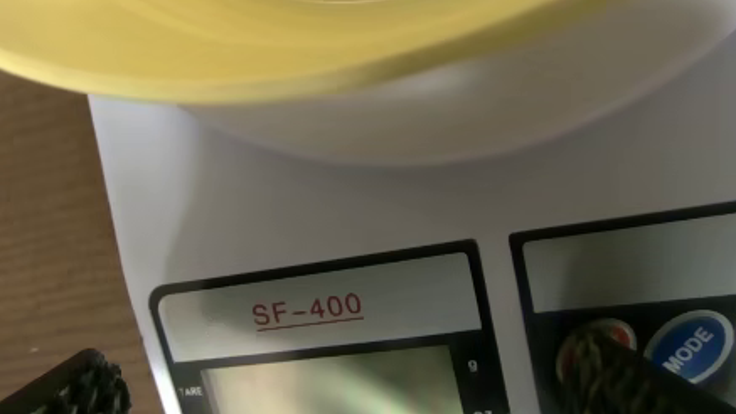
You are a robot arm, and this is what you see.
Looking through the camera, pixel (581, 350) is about 9.5 centimeters away.
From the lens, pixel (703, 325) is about 9.4 centimeters away.
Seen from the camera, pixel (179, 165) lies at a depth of 10.8 centimeters.
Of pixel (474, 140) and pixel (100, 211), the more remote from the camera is pixel (100, 211).
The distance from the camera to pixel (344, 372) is 10.9 centimeters.
